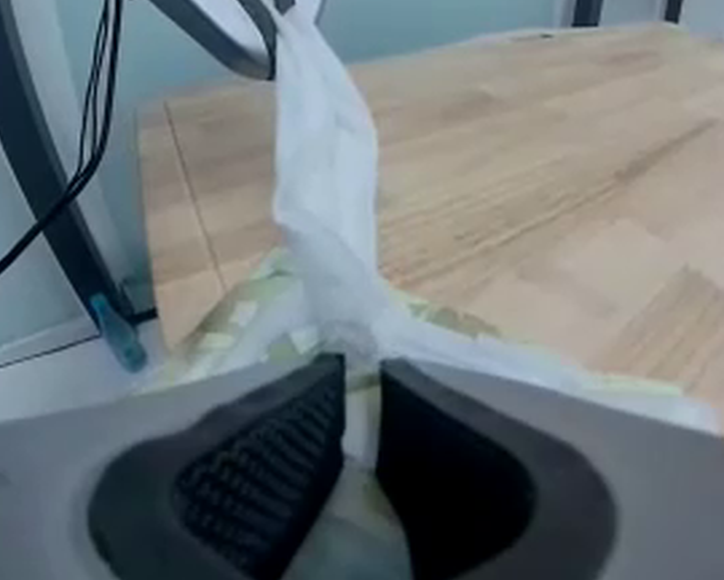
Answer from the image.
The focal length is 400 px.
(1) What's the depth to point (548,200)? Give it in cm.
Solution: 28
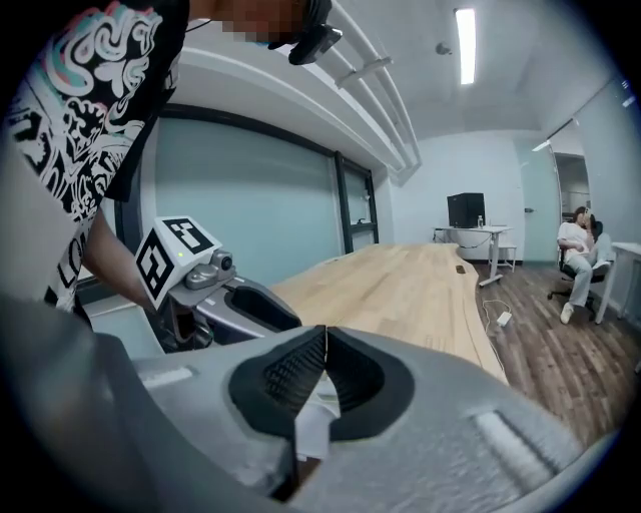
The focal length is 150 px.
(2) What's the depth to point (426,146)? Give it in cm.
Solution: 240
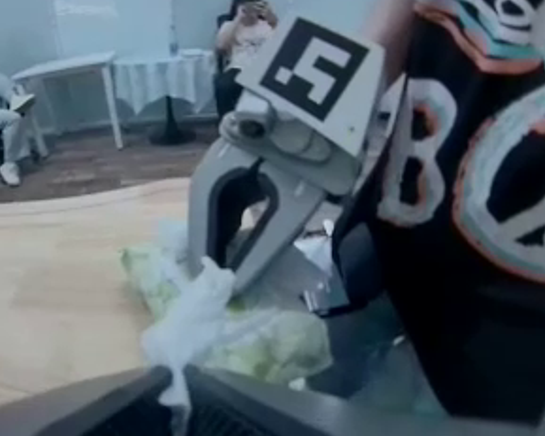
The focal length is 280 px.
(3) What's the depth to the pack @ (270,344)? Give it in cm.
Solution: 18
